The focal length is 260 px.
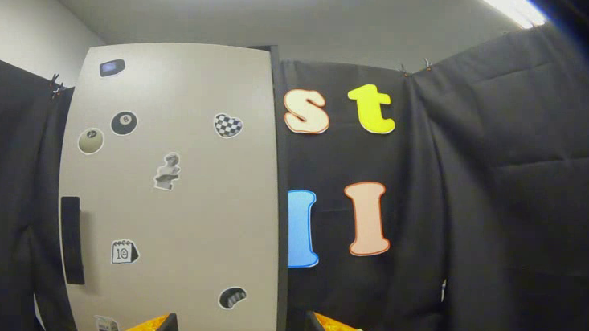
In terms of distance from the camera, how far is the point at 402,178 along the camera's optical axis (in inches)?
40.76

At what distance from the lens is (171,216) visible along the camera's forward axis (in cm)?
34.2

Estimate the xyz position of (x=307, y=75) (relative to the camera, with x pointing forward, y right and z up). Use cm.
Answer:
(114.6, 7.7, 47.8)

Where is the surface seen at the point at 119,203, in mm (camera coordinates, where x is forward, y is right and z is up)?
(313, -259, -56)

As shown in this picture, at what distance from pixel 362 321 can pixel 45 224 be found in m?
1.475

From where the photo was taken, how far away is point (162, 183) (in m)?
0.347

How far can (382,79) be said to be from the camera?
119.7cm

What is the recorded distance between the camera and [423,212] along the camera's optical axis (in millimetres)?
962

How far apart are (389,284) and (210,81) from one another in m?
1.016

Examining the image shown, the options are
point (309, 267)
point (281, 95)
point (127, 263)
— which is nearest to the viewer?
point (127, 263)

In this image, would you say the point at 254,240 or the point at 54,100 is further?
the point at 54,100

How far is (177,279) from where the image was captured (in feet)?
1.055

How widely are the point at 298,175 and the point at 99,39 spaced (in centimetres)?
290.9

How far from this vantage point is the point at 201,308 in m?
0.324

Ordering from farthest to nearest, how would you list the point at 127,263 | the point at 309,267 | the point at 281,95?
the point at 309,267 > the point at 281,95 > the point at 127,263

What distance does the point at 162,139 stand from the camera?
1.187 feet

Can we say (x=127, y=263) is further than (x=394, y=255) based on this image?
No

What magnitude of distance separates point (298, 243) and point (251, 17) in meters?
2.158

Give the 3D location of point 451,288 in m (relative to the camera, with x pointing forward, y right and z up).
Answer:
(0.747, 0.636, -0.473)

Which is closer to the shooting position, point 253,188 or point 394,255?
point 253,188

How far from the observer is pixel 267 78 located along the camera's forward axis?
46.2 centimetres

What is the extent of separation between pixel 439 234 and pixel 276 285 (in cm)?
80.8

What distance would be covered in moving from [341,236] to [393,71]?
1005 millimetres
